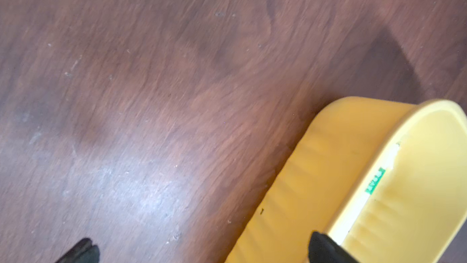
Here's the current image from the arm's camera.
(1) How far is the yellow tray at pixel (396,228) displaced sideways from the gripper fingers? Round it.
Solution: right 19cm
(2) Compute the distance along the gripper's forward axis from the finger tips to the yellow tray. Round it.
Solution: around 9cm
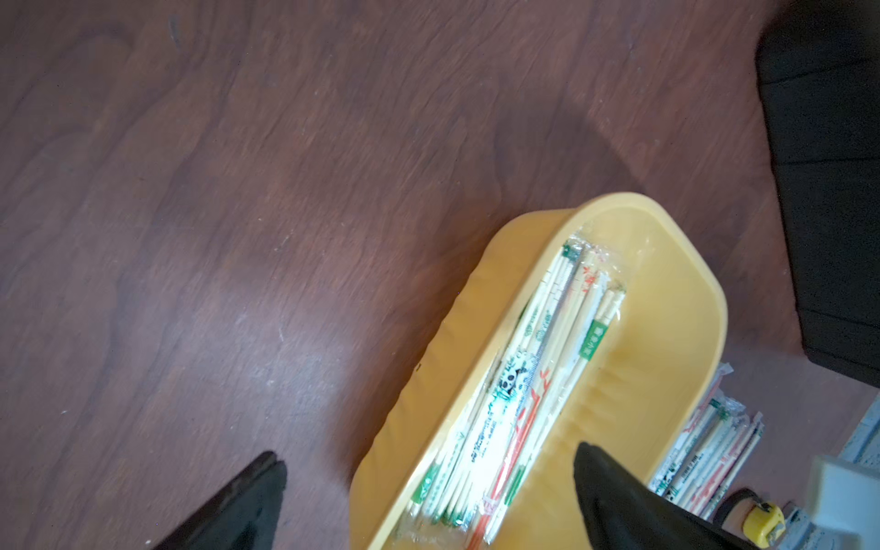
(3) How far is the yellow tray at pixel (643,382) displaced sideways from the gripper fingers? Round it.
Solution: right 15cm
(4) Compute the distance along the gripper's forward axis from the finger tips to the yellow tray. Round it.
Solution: around 10cm
